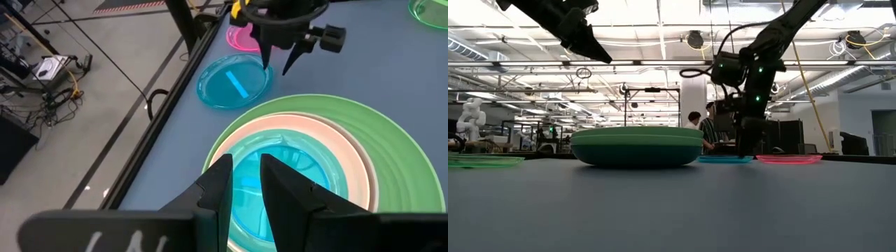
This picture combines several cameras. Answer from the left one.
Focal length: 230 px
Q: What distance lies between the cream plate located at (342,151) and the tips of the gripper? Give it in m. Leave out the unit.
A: 0.20
